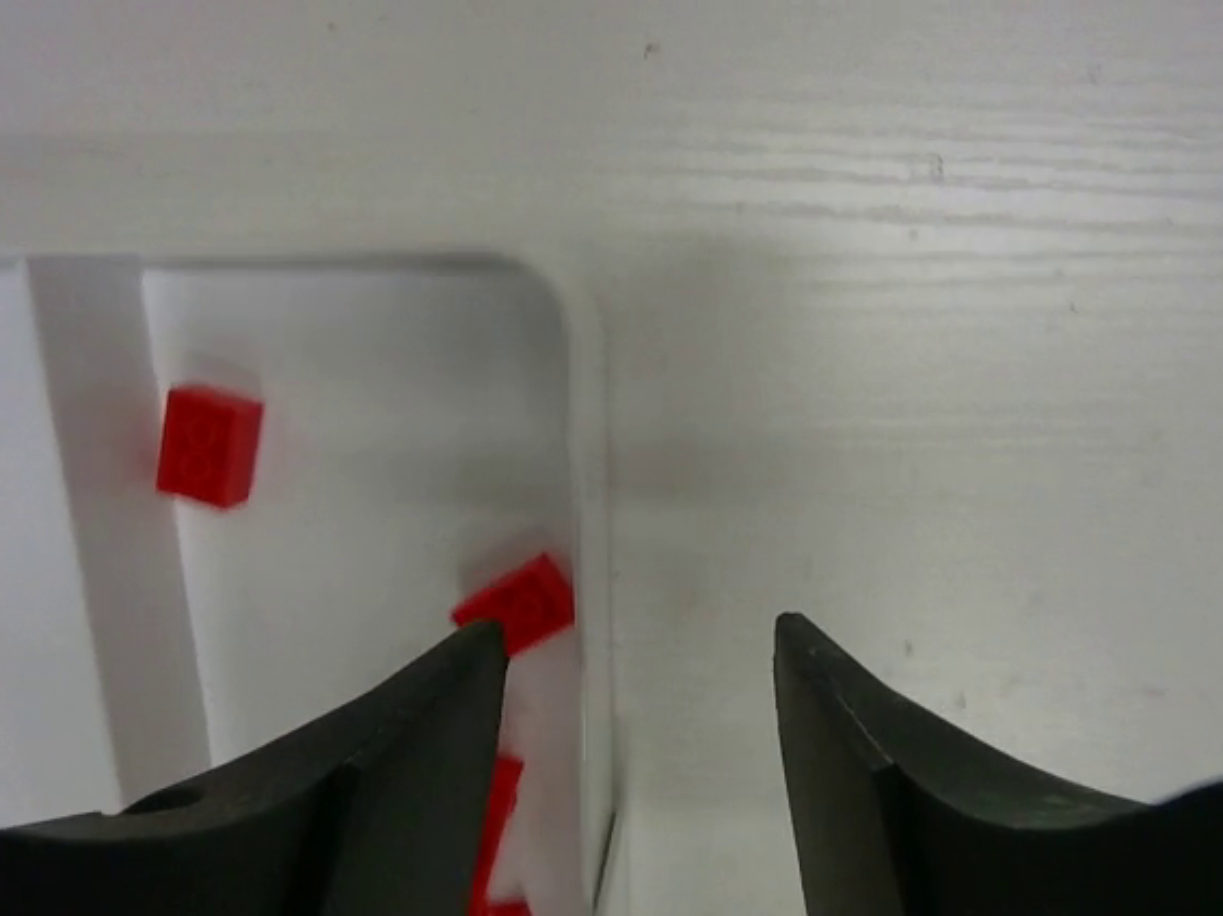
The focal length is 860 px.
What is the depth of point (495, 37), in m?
0.165
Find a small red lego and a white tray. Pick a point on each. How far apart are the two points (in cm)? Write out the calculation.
Small red lego: pixel (210, 448), depth ≈ 17.9 cm
White tray: pixel (160, 631), depth ≈ 20.2 cm
Offset across the image ≈ 4.8 cm
Depth offset = 20.2 - 17.9 = 2.3 cm
Total distance = √(offset across the image² + depth offset²) = √(4.8² + 2.3²) = 5.3 cm
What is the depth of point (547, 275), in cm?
17.6
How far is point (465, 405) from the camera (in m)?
0.183
